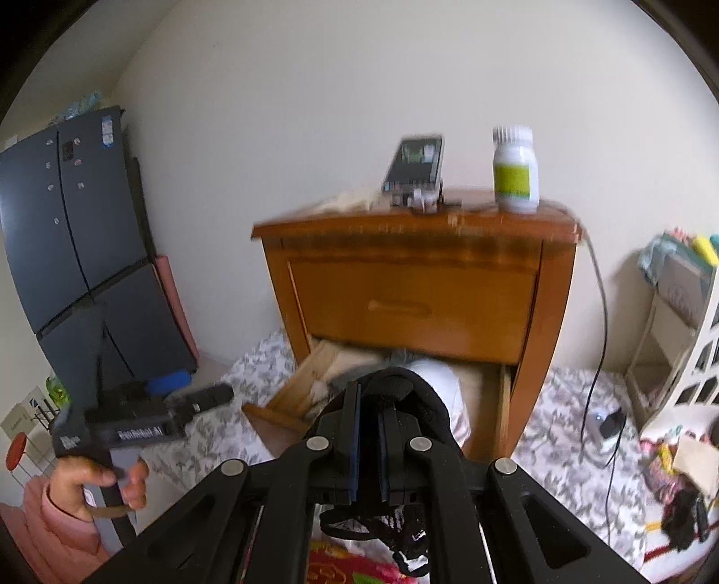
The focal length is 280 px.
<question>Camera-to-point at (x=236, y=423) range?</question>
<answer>26.2 inches.</answer>
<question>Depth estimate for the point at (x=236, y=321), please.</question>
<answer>51.0 inches.</answer>
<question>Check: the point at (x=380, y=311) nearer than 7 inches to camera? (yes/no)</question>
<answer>No.</answer>
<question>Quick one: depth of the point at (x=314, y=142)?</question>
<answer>26.9 inches.</answer>
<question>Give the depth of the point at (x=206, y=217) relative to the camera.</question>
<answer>40.0 inches.</answer>
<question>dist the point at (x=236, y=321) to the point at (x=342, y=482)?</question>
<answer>54.6 inches.</answer>
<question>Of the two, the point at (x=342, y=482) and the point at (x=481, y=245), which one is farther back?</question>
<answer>The point at (x=481, y=245).</answer>
